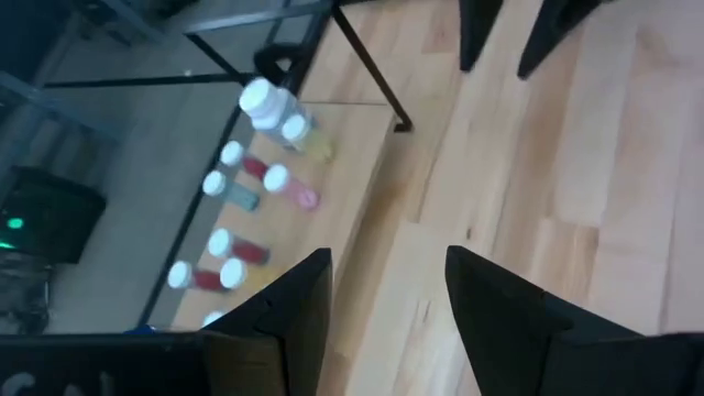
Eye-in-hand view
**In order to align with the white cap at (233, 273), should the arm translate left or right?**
left

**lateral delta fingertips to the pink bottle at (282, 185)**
left: 79 mm

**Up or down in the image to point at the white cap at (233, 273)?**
down

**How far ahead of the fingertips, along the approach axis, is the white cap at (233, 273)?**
181 mm

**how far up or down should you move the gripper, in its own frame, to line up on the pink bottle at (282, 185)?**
down: 44 mm

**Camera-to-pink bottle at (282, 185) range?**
333 mm

